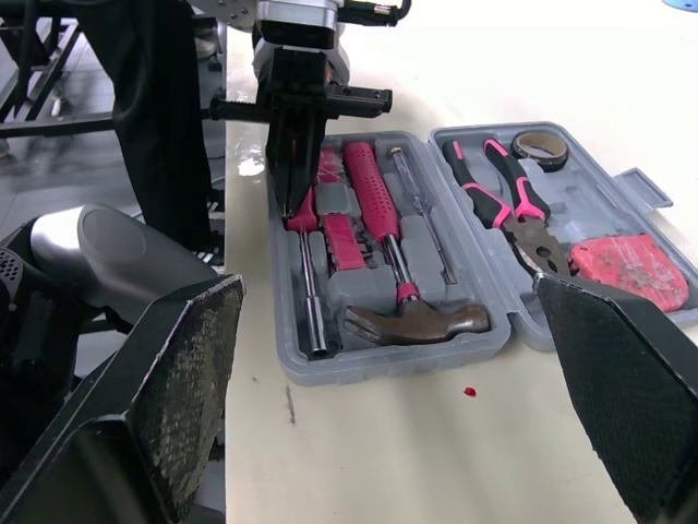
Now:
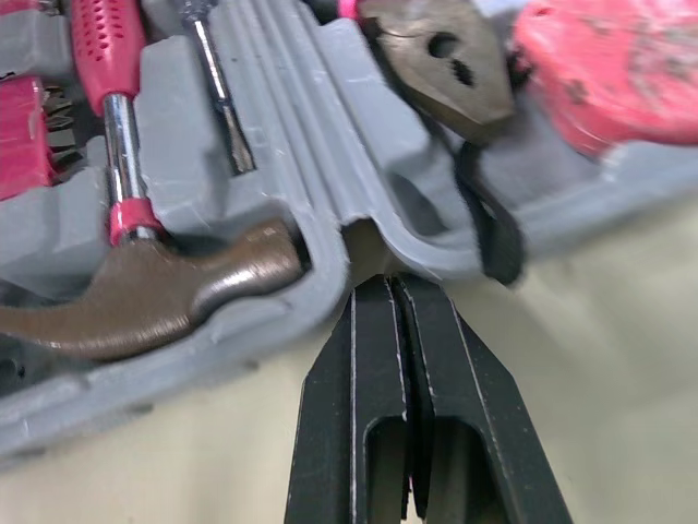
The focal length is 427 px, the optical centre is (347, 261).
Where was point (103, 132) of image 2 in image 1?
[380, 250]
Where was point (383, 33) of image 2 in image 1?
[516, 240]
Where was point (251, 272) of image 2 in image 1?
[470, 322]
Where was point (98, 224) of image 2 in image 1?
[395, 290]
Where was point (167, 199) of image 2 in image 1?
[426, 286]
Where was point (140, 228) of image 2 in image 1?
[412, 296]
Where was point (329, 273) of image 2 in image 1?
[504, 329]
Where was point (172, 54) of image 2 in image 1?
[419, 224]
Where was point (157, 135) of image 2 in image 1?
[416, 258]
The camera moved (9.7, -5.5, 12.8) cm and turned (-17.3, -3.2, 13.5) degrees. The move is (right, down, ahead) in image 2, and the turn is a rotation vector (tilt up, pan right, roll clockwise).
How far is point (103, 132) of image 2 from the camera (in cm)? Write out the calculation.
Same point in image 1: (380, 250)
Lens distortion: small
With the camera's turn undone = (380, 250) rotated by (17.3, 3.2, -13.5) degrees = (387, 106)
Parallax in x = 387 - 103 = 284 px
Pixels from centre = 387 - 347 = 40 px
Depth = (focal length * move right - pixels from centre * move ahead) / parallax = (427 * 9.7 - 40 * 12.8) / 284 = (4141.9 - 512) / 284 = 3629.9 / 284 = 12.8 cm
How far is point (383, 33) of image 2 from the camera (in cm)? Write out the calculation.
Same point in image 1: (516, 240)
Lens distortion: small
With the camera's turn undone = (516, 240) rotated by (17.3, 3.2, -13.5) degrees = (532, 56)
Parallax in x = 532 - 383 = 149 px
Pixels from centre = 532 - 347 = 185 px
Depth = (focal length * move right - pixels from centre * move ahead) / parallax = (427 * 9.7 - 185 * 12.8) / 149 = (4141.9 - 2368) / 149 = 1773.9 / 149 = 11.9 cm
